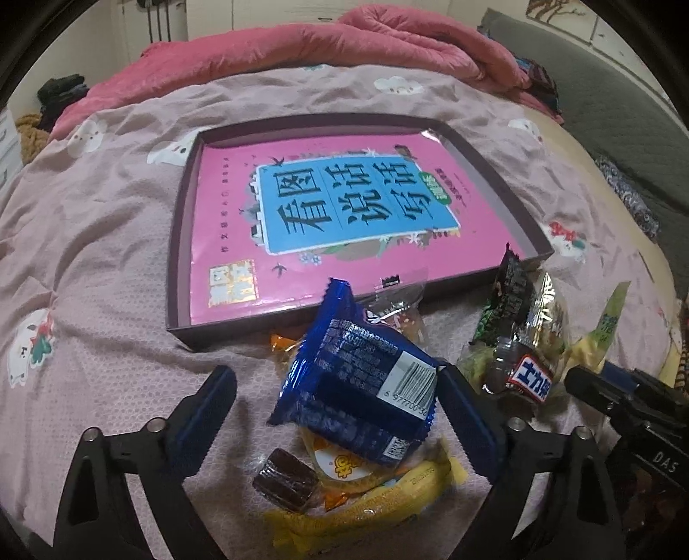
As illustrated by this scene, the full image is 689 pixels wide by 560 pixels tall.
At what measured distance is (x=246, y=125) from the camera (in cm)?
23.0

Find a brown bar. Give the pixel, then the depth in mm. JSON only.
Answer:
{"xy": [528, 379], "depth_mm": 113}

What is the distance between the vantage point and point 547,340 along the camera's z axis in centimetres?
13.8

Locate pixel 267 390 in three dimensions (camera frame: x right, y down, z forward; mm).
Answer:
(-39, 51, 134)

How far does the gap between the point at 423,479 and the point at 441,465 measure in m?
0.01

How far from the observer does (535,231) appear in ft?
0.65

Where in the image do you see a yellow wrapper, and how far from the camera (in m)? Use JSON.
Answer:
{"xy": [379, 504], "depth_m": 0.095}

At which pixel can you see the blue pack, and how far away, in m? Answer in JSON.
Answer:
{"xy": [362, 384], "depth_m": 0.098}

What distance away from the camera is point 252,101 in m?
0.28

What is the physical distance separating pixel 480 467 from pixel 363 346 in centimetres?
6.2

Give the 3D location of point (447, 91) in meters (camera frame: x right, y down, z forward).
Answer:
(0.207, -0.389, 0.364)

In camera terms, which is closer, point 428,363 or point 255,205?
point 428,363

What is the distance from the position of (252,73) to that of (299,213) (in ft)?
1.15

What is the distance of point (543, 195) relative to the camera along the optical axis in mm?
270

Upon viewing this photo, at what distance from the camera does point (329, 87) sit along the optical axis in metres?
0.30

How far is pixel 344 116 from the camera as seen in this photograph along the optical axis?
25.4 cm

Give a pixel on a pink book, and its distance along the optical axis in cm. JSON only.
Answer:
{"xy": [345, 207], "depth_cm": 21.0}

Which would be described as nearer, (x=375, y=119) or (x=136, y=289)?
(x=136, y=289)

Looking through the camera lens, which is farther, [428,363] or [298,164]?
[298,164]

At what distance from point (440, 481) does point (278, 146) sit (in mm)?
314

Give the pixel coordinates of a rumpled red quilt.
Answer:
(366,48)

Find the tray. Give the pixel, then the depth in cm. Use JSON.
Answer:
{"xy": [181, 267], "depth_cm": 15.3}

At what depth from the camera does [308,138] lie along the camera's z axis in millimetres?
260
